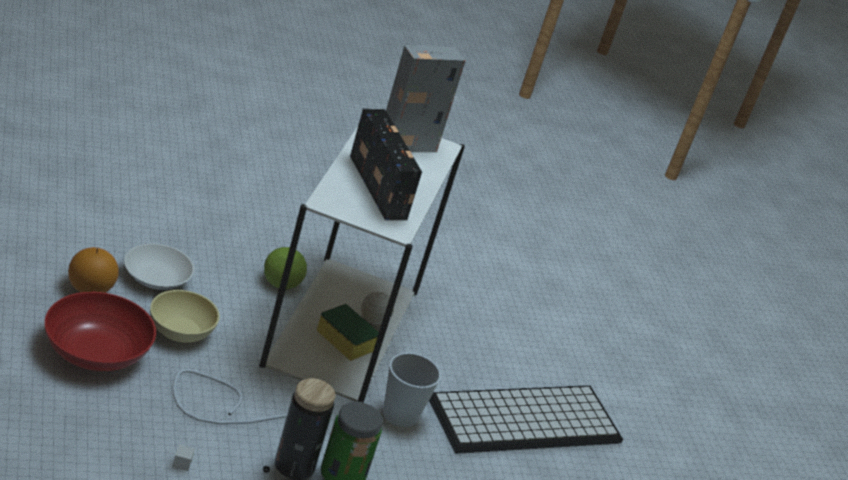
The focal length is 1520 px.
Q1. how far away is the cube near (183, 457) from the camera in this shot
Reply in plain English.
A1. The z-distance from the camera to the cube near (183, 457) is 7.1 feet.

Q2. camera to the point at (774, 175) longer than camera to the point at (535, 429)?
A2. yes

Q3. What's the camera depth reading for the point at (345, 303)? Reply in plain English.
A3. The distance between the camera and the point at (345, 303) comes out to 8.5 feet.

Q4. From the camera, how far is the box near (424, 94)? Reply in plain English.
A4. The box near (424, 94) sits 7.8 feet from the camera.

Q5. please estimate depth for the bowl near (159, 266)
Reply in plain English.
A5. In this image, the depth of the bowl near (159, 266) is roughly 8.3 feet.

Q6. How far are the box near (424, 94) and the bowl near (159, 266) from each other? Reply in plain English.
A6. As the crow flies, the box near (424, 94) to the bowl near (159, 266) is 1.8 feet.

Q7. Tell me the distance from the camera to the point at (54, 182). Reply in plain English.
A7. Seen from the camera, the point at (54, 182) lies at a depth of 8.7 feet.

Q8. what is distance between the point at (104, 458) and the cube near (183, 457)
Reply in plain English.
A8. The point at (104, 458) and the cube near (183, 457) are 0.4 feet apart.

